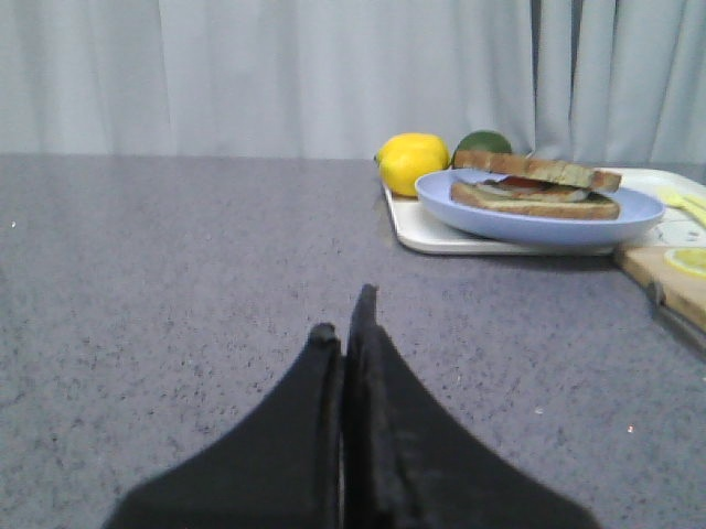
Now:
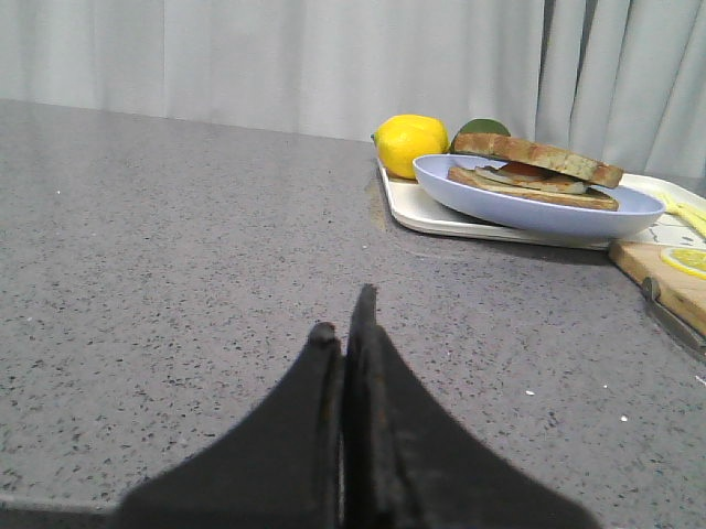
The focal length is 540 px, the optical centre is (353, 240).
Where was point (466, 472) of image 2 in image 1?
on the gripper
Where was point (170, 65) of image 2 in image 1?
[175, 106]
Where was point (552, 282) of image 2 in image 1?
[558, 293]
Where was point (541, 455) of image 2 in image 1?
[550, 473]
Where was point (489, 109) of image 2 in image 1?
[487, 117]
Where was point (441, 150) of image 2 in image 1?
[442, 166]
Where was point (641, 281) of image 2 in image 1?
[646, 285]
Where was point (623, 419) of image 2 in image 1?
[630, 430]
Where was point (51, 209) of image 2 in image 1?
[75, 265]
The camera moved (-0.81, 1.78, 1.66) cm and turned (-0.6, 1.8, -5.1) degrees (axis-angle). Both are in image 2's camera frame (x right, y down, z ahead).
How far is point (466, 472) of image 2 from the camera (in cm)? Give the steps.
Match in image 1: it moves with the camera, so can't triangulate
Depth ≈ 6.3 cm
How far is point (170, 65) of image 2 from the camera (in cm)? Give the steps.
Match in image 1: (175, 106)
Lens distortion: small
Corrected for the turn = (175, 106) rotated by (0.6, -1.8, 5.1) degrees = (169, 82)
Parallax in y = 82 − 65 = 17 px
Pixels from centre = 82 − 240 = -158 px
Depth = (focal length × move down − pixels from centre × move ahead) / parallax = (540 × 1.78 − (-158) × 1.66) / 17 = (961.2 − (-262.28)) / 17 = 1223.48 / 17 = 72.0 cm
